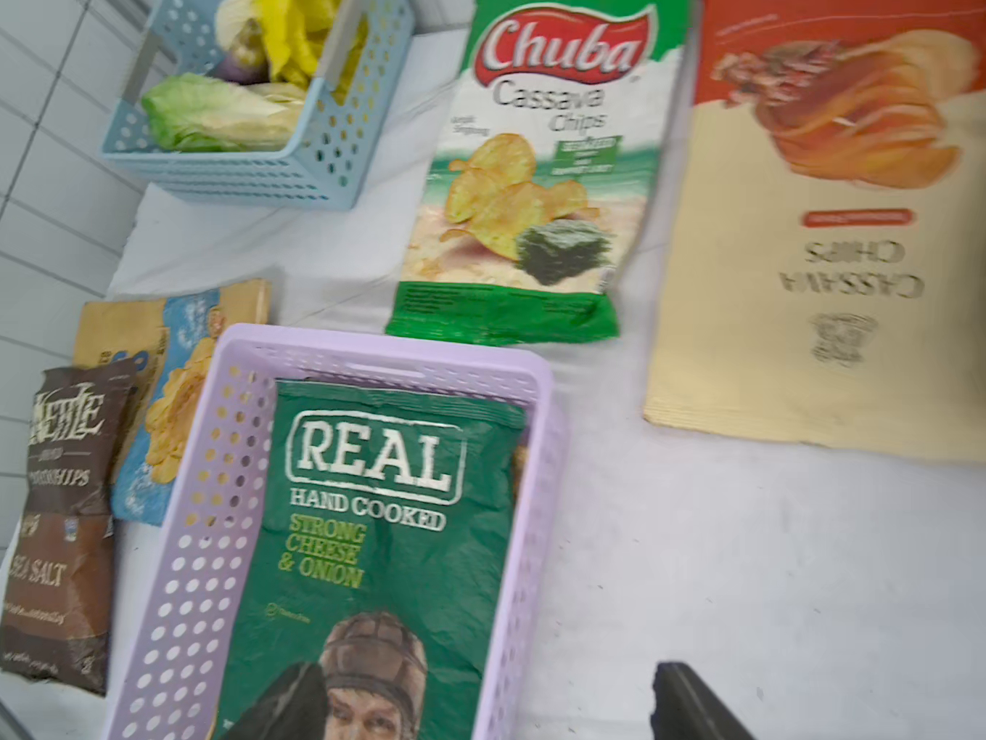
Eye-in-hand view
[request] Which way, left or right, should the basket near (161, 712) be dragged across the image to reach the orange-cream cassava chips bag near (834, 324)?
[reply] right
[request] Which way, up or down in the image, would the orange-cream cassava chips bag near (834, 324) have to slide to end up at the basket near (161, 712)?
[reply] down
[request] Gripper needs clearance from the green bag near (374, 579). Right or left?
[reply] right
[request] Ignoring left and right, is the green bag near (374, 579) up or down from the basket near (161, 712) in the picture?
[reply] up
